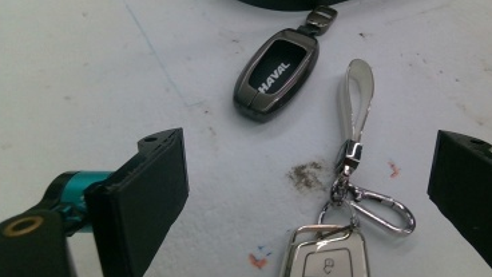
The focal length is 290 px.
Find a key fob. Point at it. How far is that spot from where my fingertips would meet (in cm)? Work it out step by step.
Where the fingertips would meet: at (306, 144), depth ~ 11.2 cm
Key fob: at (276, 71), depth ~ 20.1 cm
Ahead = object depth - fingertip depth = 20.1 - 11.2 = 8.9 cm
Right of the fingertips ~ -1.2 cm
Down from the fingertips ~ -4.6 cm
Distance = sqrt(ahead**2 + right**2 + down**2) = sqrt(8.9**2 + (-1.2)**2 + (-4.6)**2) = 10.1 cm
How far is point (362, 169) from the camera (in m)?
0.175
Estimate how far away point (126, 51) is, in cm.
20.8
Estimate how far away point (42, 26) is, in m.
0.213
